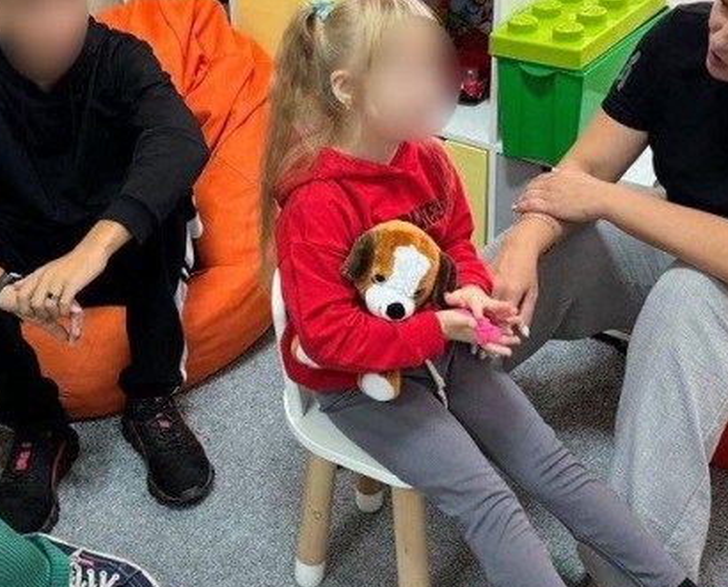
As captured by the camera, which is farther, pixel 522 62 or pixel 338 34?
pixel 522 62

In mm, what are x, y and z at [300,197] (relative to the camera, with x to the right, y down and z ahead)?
(-74, -112, 1436)

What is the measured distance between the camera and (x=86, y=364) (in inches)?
78.9

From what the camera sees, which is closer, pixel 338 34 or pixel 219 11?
pixel 338 34

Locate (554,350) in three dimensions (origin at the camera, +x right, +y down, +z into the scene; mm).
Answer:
(333, 97, 2228)

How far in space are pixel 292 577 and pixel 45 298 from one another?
524 millimetres

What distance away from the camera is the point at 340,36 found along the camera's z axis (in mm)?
1392

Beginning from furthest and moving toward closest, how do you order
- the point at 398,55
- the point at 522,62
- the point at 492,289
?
the point at 522,62
the point at 492,289
the point at 398,55

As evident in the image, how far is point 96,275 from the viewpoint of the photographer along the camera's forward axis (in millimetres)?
1822

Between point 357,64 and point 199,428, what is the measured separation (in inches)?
34.1

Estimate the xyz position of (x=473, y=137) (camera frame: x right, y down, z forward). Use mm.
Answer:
(204, -295, 2342)

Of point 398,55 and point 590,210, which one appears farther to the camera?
point 590,210

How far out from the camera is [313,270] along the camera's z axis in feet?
4.66

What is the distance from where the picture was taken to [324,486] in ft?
5.53

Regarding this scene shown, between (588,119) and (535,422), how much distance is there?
0.75 meters

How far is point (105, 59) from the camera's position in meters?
1.93

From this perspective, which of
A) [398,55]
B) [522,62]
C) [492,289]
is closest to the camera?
[398,55]

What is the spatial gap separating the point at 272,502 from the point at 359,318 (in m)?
0.59

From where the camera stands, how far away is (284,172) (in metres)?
1.48

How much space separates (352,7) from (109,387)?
901mm

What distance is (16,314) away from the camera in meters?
1.75

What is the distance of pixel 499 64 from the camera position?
2182 millimetres

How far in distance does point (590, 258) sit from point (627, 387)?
0.24 meters
